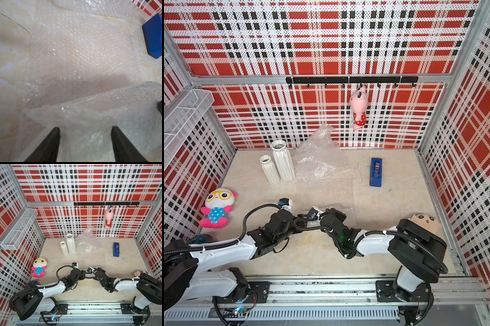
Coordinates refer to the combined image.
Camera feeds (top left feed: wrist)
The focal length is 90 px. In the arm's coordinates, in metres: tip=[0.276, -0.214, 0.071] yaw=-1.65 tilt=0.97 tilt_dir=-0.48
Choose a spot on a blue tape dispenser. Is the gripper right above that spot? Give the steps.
Blue tape dispenser: at (156, 36)
Where the gripper would land: (67, 127)
Offset right in the image: about 0.313 m
Offset up in the image: about 0.285 m
Image right, in the arm's axes = (cos(yaw), sin(yaw)) = (cos(-1.65), sin(-1.65)) = (-0.079, -0.997)
Image up, in the arm's axes = (-sin(yaw), cos(yaw)) = (0.997, -0.079)
Move = offset right * image right + offset up * image up = 0.313 * (-0.079, -0.997) + 0.285 * (0.997, -0.079) = (0.259, -0.335) m
New position = tip + move = (0.276, -0.214) + (0.259, -0.335) = (0.535, -0.549) m
Distance to move = sqrt(0.259^2 + (-0.335)^2) = 0.423 m
Lined up (within 0.02 m)? 0.423 >= 0.02, so no
